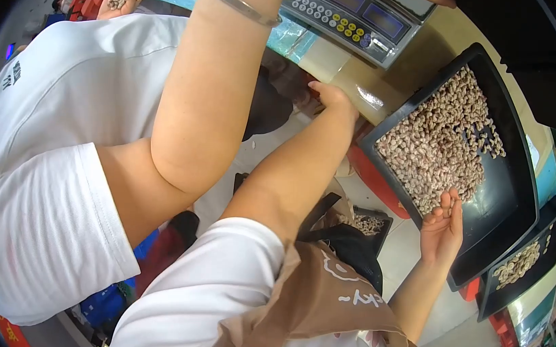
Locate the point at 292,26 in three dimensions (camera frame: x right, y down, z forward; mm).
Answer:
(25, -296, 343)

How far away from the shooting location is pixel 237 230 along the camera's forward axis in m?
0.178

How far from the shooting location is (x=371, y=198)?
1.091 metres

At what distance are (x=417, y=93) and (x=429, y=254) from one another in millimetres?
252

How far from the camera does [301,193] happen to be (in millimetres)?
239

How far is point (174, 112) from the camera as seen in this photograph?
0.121 m

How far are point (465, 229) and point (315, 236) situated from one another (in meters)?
0.379

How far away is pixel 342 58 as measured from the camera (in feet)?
1.116

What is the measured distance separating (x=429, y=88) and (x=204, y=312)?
381 mm

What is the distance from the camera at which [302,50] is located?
0.359 m

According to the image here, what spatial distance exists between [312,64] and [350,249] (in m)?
0.360

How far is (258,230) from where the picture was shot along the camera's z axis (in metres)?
0.183

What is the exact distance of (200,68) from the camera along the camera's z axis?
98 millimetres

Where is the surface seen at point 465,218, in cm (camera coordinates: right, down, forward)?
(43.6, 9.8, 33.4)

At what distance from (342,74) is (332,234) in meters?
0.303

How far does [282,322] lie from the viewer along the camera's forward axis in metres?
0.141

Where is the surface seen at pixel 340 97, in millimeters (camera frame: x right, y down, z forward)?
(105, -130, 330)
